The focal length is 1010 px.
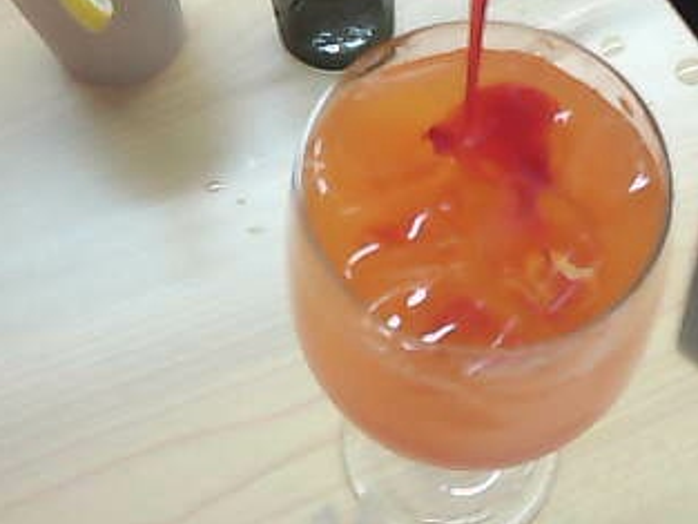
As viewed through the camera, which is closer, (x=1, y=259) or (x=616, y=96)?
(x=616, y=96)

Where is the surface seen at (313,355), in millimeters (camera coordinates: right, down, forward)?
(-6, 17, 190)

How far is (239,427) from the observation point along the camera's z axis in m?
0.360

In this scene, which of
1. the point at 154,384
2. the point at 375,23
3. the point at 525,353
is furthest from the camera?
the point at 375,23

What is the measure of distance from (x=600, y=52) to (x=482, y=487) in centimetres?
18.5

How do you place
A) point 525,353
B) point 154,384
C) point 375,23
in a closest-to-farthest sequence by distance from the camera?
point 525,353, point 154,384, point 375,23

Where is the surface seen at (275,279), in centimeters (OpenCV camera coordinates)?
(-2.7, 0.6, 38.0)

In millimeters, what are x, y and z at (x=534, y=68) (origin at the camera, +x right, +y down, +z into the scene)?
(32, -34, 172)

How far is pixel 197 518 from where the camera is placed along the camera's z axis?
34.9 cm

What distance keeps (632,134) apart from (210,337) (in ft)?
0.765

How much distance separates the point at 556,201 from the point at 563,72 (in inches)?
0.96

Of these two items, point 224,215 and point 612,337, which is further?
point 224,215

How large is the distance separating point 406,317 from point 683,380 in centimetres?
22.5

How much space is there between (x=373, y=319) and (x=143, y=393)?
0.223 meters

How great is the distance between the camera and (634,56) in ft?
1.337

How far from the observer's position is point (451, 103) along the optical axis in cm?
17.3

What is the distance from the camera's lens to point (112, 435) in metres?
0.362

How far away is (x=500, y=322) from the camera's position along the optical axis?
159 millimetres

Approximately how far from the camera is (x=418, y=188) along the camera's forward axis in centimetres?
16.8

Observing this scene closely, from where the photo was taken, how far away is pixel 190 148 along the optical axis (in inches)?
15.90

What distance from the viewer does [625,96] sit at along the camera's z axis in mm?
169

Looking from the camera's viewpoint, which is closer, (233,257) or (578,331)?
(578,331)

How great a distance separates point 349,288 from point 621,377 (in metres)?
0.054
